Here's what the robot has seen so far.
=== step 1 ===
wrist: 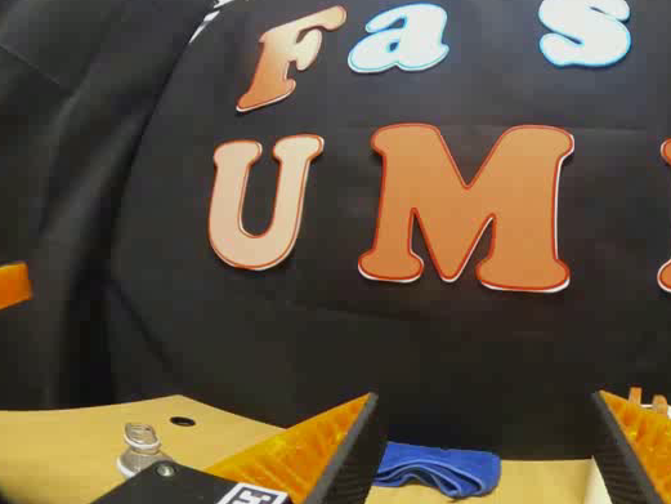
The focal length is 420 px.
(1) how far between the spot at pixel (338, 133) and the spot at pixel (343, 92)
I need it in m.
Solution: Roughly 0.115 m
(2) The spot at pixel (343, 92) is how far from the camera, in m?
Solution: Roughly 0.819 m
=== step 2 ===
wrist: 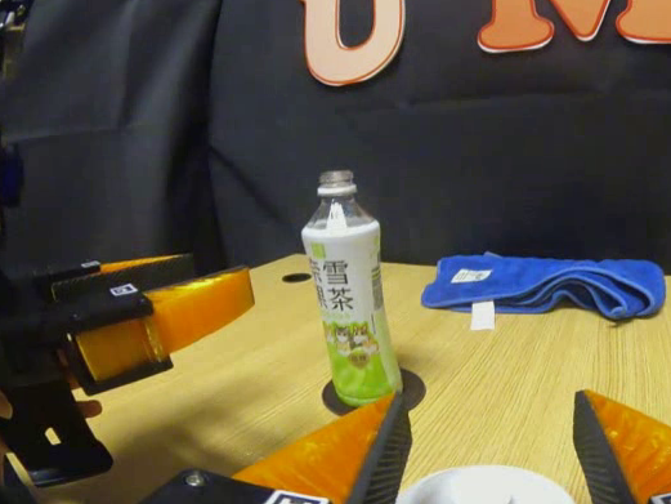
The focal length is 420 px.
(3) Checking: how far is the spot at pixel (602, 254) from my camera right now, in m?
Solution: Roughly 0.529 m
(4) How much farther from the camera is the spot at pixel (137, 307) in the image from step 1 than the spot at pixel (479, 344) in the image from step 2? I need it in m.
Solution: 0.595 m
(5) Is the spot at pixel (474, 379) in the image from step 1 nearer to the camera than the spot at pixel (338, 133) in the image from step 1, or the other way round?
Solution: The spot at pixel (474, 379) in the image from step 1
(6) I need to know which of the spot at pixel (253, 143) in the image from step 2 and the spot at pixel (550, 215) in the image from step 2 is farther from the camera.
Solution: The spot at pixel (253, 143) in the image from step 2
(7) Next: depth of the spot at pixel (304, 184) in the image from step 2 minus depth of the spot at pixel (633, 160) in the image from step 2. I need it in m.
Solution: Roughly 0.460 m
